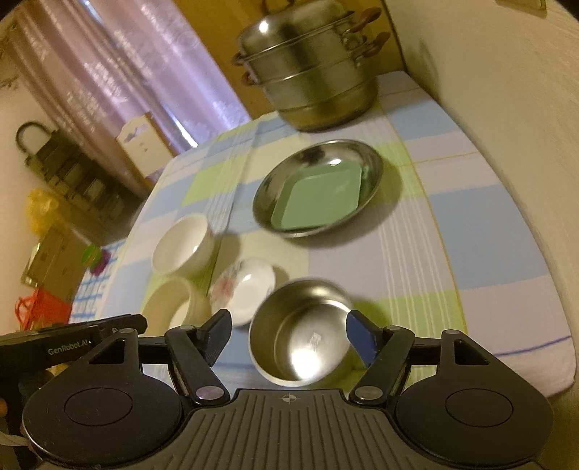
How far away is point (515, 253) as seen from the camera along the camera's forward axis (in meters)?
0.225

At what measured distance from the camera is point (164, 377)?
31.6 centimetres

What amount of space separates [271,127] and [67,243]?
1.626 metres

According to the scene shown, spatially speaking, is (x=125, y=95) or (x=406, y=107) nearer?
(x=406, y=107)

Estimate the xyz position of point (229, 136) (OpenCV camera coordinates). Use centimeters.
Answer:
(-18.6, -35.6, 78.9)

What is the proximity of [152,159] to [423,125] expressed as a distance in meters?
1.667

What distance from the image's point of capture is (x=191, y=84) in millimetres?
1440

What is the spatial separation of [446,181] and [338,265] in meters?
0.200

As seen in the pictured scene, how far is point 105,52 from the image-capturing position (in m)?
1.127

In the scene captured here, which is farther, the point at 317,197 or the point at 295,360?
the point at 317,197

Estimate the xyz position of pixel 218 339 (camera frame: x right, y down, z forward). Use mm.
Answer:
(-30, 38, 108)

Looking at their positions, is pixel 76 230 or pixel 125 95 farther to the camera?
pixel 76 230

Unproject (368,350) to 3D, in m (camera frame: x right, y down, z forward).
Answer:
(0.031, 0.039, 0.098)

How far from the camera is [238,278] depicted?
1.263 feet

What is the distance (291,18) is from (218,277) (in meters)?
0.492

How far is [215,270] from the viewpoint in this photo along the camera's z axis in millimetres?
433

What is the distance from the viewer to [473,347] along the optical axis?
0.070 m

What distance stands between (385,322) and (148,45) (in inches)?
75.30

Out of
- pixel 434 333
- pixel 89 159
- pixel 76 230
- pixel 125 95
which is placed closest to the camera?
pixel 434 333

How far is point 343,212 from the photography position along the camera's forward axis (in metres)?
0.376

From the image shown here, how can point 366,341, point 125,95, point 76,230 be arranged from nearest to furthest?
point 366,341
point 125,95
point 76,230

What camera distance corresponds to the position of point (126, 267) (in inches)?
23.24

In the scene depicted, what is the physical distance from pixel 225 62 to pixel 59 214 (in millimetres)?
1877
